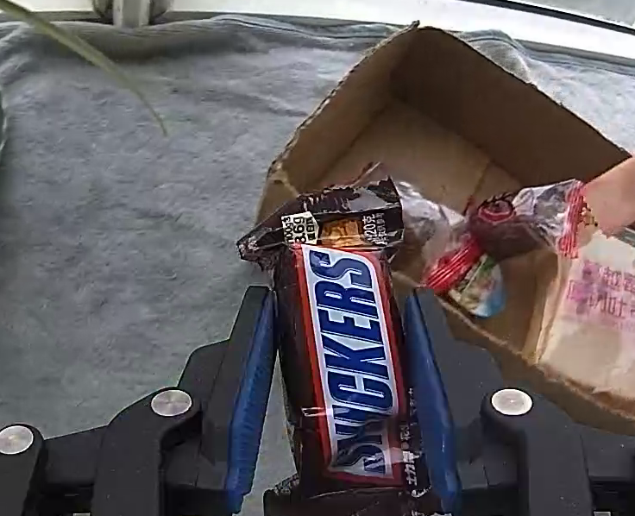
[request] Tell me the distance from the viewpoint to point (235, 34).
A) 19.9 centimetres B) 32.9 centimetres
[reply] B) 32.9 centimetres
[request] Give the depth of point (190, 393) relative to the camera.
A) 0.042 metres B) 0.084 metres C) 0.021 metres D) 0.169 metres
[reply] B) 0.084 metres
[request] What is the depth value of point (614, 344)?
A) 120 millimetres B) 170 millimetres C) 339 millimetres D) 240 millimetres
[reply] D) 240 millimetres
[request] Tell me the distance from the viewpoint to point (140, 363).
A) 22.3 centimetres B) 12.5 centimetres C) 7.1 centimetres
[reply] A) 22.3 centimetres
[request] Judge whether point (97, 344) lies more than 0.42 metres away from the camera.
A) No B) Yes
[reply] A) No
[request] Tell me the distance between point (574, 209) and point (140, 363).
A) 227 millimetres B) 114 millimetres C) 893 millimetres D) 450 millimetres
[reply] A) 227 millimetres
